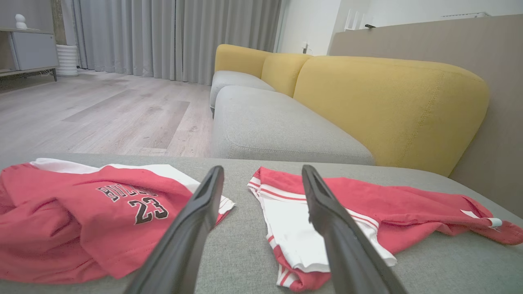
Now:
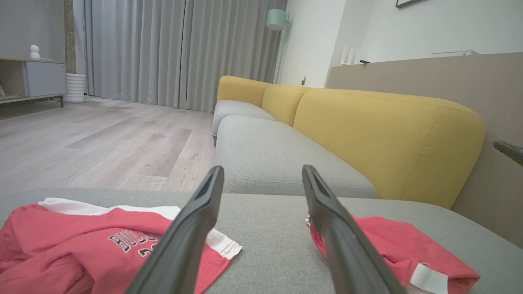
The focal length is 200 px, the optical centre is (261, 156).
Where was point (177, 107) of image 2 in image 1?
[174, 79]
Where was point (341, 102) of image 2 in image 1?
[343, 69]
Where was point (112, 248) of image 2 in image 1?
[99, 197]
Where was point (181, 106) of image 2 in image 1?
[177, 78]
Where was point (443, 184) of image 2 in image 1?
[442, 152]
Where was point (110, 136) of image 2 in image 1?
[106, 109]
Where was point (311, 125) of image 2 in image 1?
[311, 96]
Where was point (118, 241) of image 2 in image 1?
[107, 191]
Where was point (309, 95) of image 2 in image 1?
[310, 64]
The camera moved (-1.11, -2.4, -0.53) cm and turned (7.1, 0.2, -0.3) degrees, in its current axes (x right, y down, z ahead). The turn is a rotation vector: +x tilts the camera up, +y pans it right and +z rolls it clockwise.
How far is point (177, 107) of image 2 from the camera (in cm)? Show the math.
Match in image 1: (174, 79)
Lens distortion: small
Corrected for the turn = (174, 79) rotated by (-7.1, -0.2, 0.3) degrees = (177, 106)
Disparity in y = 106 − 107 = -1 px, too small to triangulate
Estimated depth ≈ 333.0 cm
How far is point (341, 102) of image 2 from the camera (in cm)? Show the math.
Match in image 1: (343, 69)
Lens distortion: small
Corrected for the turn = (343, 69) rotated by (-7.1, -0.2, 0.3) degrees = (339, 98)
Disparity in y = 98 − 102 = -4 px, too small to triangulate
Estimated depth ≈ 107.9 cm
